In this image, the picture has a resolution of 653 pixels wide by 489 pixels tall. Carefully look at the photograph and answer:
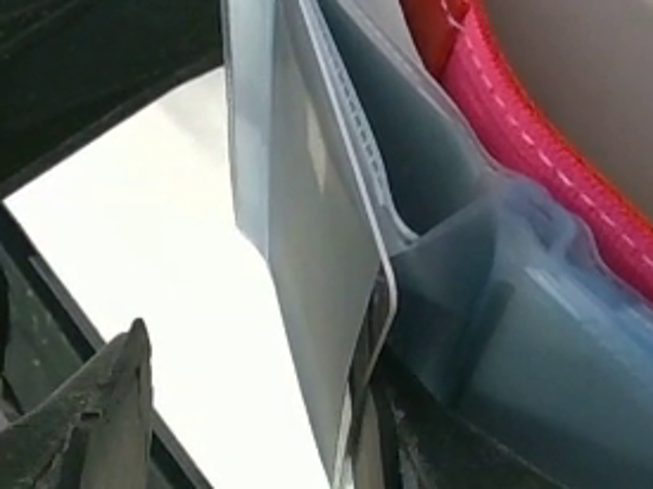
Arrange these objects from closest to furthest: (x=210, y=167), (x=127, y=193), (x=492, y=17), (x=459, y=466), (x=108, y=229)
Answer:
(x=459, y=466) < (x=492, y=17) < (x=210, y=167) < (x=127, y=193) < (x=108, y=229)

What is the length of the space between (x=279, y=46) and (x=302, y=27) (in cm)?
1.6

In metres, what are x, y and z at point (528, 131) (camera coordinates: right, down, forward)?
(0.022, -0.013, 0.105)

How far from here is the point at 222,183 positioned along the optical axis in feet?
0.735

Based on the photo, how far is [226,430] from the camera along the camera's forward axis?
270 millimetres

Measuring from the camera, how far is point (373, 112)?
12.0cm

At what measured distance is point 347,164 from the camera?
0.116 m

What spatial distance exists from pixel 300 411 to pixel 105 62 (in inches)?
4.22

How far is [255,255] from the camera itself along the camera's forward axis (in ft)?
0.728

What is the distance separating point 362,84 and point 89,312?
23.2 cm

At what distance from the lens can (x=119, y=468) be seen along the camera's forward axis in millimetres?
116

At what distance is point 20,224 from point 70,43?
0.257 m

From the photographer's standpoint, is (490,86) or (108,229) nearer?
(490,86)

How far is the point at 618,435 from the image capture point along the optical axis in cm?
9.3

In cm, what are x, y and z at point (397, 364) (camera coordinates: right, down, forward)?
(0.9, 1.6, 12.3)

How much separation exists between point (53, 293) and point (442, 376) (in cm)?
30.0

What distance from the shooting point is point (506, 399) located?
106 millimetres

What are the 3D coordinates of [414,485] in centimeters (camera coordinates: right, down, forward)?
(0.8, 2.2, 8.8)

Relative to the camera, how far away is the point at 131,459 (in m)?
0.127

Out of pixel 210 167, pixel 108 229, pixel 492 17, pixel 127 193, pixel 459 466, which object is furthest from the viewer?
pixel 108 229

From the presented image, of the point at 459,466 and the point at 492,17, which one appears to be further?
the point at 492,17

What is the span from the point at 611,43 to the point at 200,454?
0.205m

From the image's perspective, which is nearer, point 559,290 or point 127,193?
point 559,290
